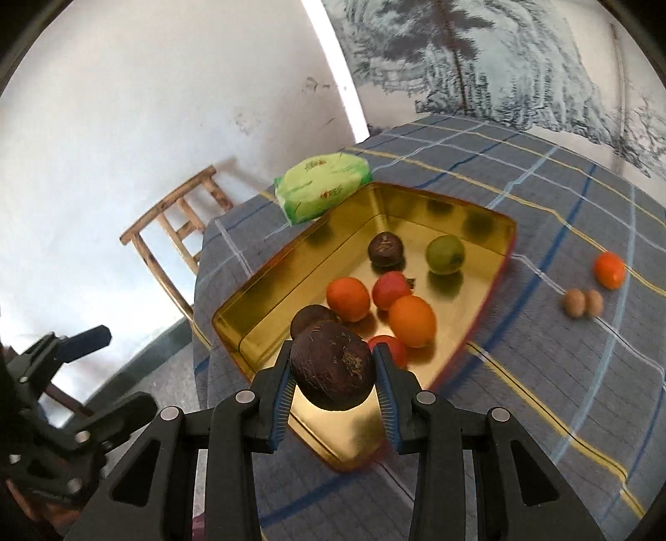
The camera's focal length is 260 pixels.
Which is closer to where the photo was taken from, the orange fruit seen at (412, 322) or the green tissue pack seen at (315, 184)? The orange fruit.
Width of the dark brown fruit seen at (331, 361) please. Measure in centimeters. ~3cm.
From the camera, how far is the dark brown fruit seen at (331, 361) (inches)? ~4in.
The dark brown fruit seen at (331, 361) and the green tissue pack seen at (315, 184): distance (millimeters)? ~279mm.
